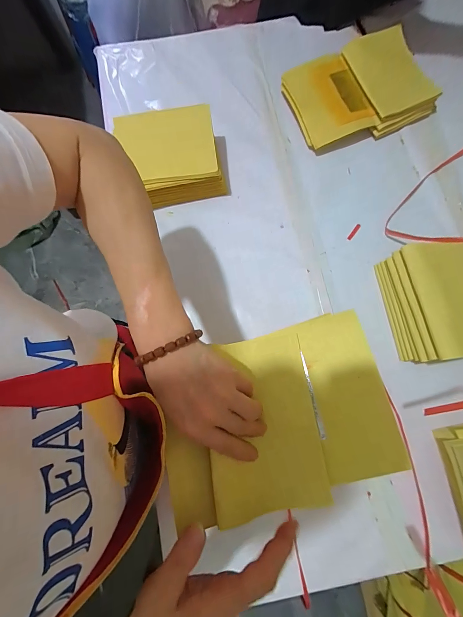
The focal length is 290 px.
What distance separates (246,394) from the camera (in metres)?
0.252

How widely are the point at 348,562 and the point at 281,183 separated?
1.961ft

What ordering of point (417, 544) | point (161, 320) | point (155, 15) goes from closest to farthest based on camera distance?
point (161, 320) < point (417, 544) < point (155, 15)

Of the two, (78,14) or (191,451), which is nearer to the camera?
(191,451)

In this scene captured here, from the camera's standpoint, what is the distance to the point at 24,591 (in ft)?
0.500

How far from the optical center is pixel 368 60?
0.525 m

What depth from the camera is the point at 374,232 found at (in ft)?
1.634

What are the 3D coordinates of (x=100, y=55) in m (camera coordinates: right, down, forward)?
(-0.266, -0.512, 0.579)

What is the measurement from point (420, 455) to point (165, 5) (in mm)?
1592

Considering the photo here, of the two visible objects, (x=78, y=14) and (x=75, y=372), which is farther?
(x=78, y=14)

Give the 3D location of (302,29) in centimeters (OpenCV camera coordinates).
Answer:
(14.2, -56.1, 57.5)

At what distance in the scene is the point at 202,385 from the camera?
23.3cm

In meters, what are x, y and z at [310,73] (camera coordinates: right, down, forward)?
(0.143, -0.423, 0.514)

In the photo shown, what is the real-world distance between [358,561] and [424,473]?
0.153m

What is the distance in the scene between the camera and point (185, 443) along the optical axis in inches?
10.57

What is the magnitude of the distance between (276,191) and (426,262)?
0.264 metres

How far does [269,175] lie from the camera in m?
0.514

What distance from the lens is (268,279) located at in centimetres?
50.6

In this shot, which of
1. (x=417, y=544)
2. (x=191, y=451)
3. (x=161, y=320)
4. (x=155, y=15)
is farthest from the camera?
(x=155, y=15)

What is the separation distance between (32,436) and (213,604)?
0.560 feet

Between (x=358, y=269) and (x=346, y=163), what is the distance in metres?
0.206

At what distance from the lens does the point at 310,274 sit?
486 mm

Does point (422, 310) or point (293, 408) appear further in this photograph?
point (422, 310)
